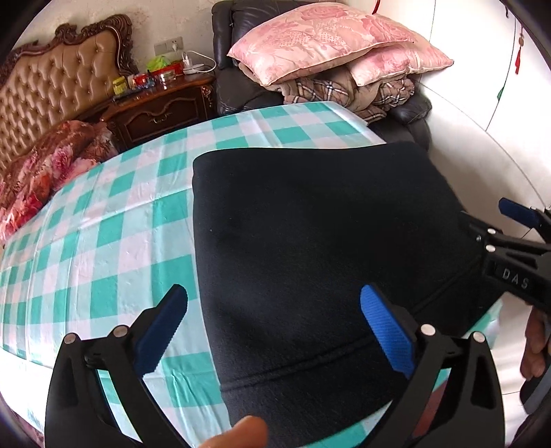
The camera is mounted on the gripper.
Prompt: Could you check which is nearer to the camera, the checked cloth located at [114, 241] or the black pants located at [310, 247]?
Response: the black pants

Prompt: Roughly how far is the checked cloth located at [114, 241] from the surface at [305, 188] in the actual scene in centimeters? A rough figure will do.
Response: 28 cm

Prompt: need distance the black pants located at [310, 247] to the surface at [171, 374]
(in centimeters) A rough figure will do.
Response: 18 cm

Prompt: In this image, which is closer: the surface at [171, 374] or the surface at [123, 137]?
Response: the surface at [171, 374]

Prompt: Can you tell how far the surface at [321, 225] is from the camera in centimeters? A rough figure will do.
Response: 17 cm

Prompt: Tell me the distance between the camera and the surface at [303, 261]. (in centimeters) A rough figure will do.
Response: 16 cm

